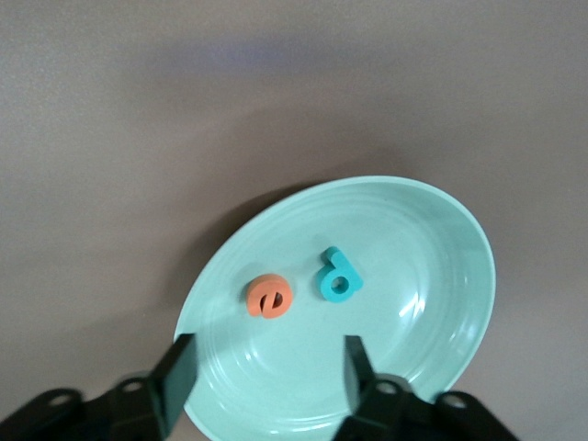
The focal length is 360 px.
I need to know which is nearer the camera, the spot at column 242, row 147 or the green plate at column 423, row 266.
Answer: the spot at column 242, row 147
